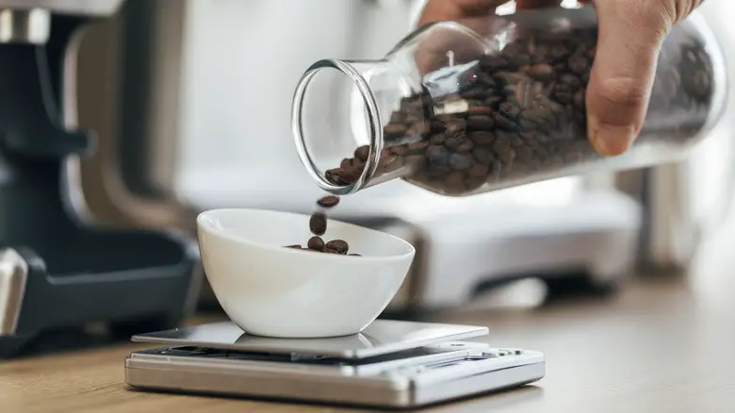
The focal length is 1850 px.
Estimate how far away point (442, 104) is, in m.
0.755
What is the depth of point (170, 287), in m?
0.892
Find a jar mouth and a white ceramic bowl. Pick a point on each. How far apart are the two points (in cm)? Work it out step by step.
Jar mouth: pixel (368, 119), depth ≈ 72.4 cm
White ceramic bowl: pixel (297, 273), depth ≈ 69.9 cm
Gap in the image plane ≈ 6.5 cm
Depth gap = 72.4 - 69.9 = 2.5 cm
Straight-line distance = √(gap in the image plane² + depth gap²) = √(6.5² + 2.5²) = 7.0 cm
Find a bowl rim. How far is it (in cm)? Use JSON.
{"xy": [292, 251], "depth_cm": 69.6}
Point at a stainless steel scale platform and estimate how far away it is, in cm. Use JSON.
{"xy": [332, 365], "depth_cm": 68.6}
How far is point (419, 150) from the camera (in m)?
0.747
